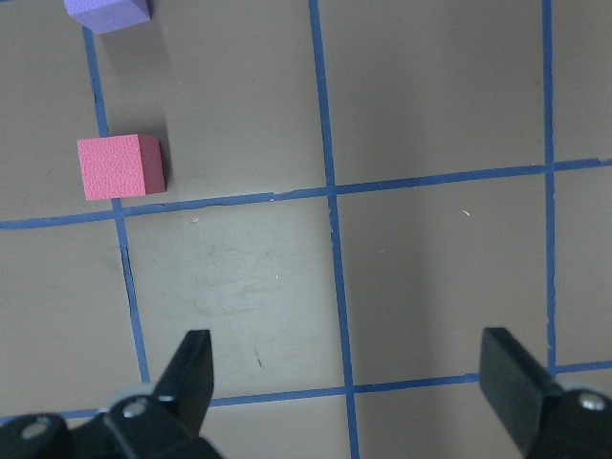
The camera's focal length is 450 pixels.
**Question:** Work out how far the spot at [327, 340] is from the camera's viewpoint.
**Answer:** I'd say 0.52 m.

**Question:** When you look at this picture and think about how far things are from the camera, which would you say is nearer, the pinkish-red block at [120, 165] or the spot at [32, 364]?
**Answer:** The pinkish-red block at [120, 165].

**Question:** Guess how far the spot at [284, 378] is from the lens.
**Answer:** About 0.53 m.

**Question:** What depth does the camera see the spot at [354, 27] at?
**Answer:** 0.47 m from the camera.

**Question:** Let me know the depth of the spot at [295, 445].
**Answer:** Approximately 0.54 m.

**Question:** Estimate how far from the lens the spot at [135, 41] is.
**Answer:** Maybe 0.47 m.

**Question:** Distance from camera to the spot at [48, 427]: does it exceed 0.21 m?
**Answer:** nope

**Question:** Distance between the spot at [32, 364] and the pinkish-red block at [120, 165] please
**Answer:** About 0.29 m.

